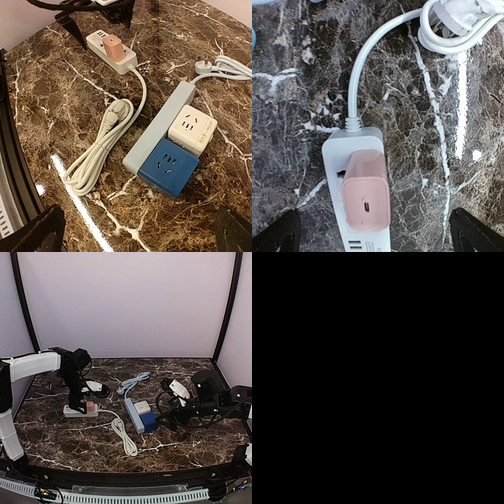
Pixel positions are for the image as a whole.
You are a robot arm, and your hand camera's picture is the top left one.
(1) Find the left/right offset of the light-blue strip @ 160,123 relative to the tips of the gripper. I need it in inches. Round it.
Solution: right by 1
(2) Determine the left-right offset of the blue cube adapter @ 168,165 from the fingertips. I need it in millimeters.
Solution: right by 36
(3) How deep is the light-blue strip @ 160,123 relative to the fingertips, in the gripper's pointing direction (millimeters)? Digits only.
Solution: 173
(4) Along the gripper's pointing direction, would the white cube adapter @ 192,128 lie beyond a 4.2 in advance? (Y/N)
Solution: Y.
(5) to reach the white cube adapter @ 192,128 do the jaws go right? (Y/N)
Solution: Y.
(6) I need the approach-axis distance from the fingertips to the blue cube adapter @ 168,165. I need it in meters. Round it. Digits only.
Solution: 0.12
